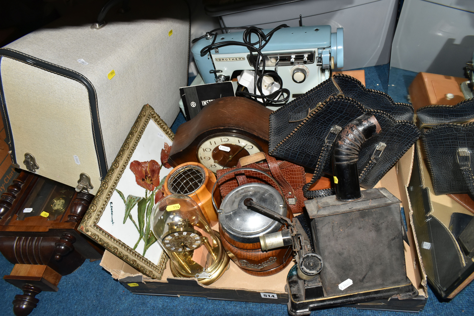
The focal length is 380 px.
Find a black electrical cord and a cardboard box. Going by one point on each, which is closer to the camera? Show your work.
Black electrical cord: at (257, 62), depth ≈ 88.9 cm
Cardboard box: at (276, 282), depth ≈ 75.3 cm
Depths: 75.3 < 88.9
Closer: cardboard box
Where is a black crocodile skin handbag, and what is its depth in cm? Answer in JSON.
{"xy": [328, 118], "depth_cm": 70.9}
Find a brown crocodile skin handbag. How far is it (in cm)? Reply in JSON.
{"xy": [273, 167], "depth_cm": 76.6}
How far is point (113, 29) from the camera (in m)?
0.855
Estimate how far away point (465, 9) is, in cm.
82.8
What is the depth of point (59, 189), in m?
0.918
